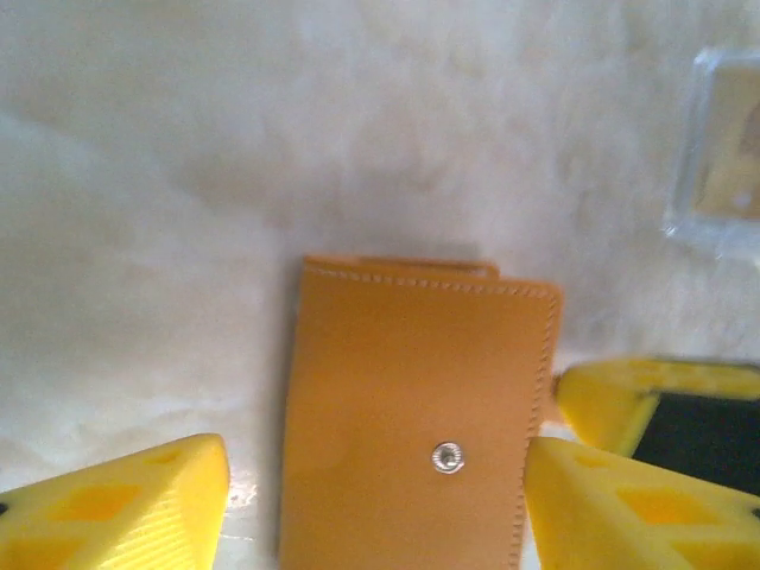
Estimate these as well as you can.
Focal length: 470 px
I need to center on the card holder at [420, 374]. Shift left or right?
right
What is the forward (approach-axis) distance from the jaw tips to the card holder at [420, 374], in cm?
3.6 centimeters
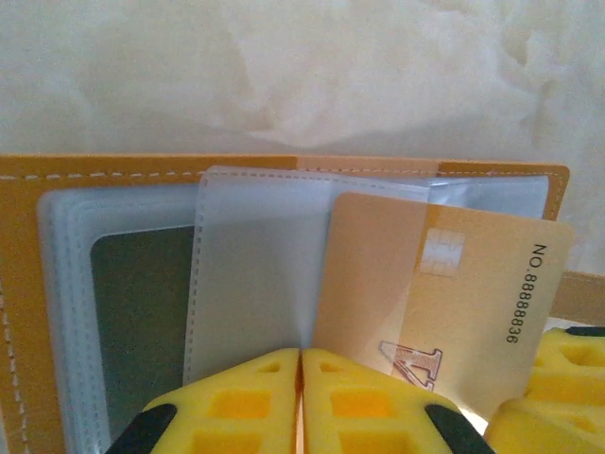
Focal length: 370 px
I need to center on the pale gold credit card at [438, 297]. Shift left or right?
right
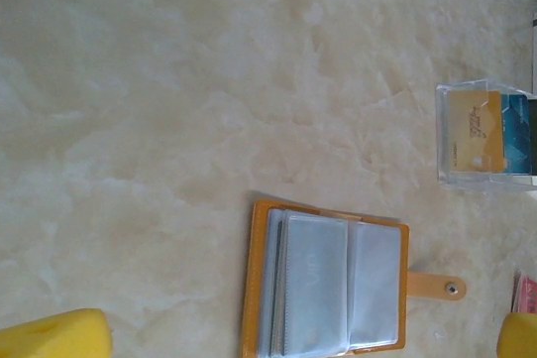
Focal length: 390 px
I need to center on the card at [476, 121]. Shift left or right?
right
